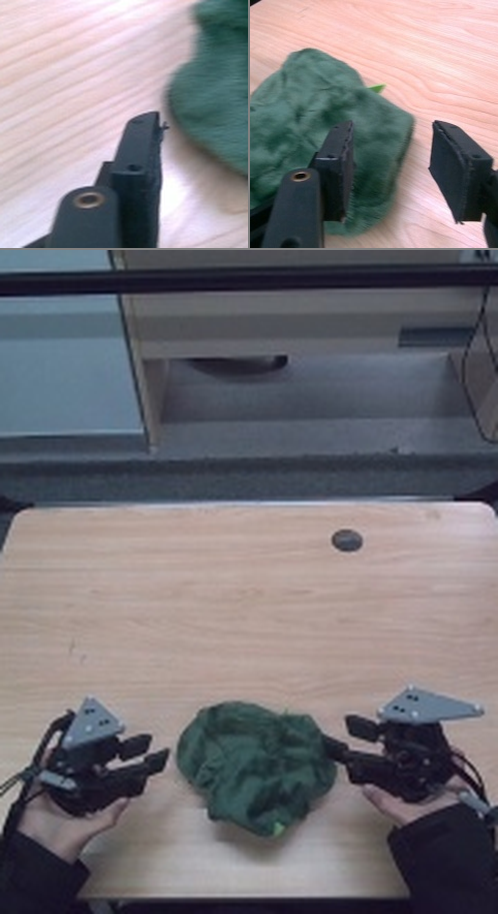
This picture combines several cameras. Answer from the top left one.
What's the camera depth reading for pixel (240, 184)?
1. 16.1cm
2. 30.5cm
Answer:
1
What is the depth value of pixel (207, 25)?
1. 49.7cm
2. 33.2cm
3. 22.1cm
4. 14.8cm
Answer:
4
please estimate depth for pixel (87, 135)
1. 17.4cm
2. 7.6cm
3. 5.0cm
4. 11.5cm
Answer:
1
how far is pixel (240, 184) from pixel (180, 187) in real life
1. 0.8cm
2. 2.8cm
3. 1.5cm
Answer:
2
